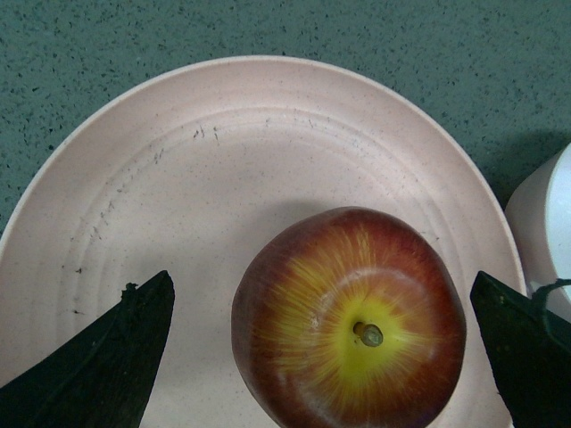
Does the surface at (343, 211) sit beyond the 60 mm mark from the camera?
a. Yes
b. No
a
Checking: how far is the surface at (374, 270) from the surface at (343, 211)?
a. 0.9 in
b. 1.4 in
a
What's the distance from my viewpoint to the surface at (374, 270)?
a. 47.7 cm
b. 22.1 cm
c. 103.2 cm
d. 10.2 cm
d
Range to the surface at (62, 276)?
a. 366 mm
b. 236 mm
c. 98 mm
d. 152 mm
d
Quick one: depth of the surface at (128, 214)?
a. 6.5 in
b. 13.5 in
a
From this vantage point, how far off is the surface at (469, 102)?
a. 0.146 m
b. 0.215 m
b
